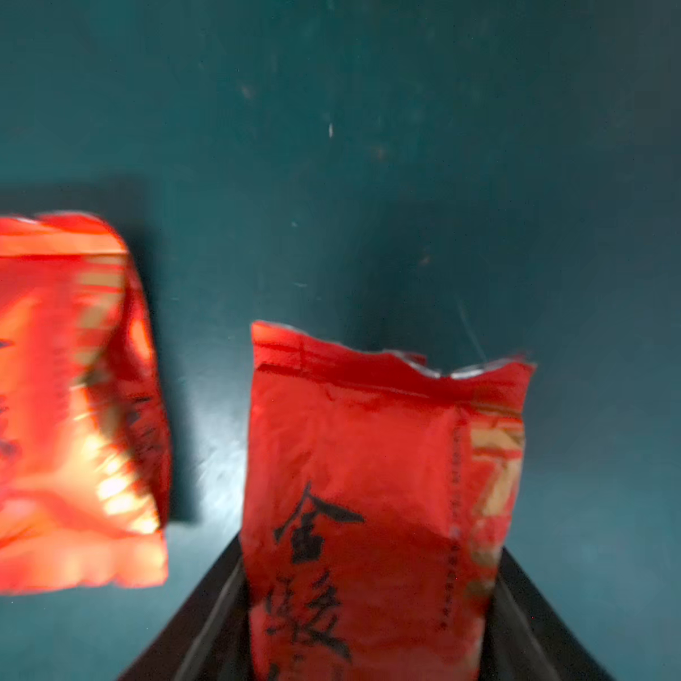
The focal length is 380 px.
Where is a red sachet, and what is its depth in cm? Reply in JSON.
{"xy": [413, 559], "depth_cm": 6.5}
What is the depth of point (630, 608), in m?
0.135
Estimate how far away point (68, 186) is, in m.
0.117
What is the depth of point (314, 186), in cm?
11.7
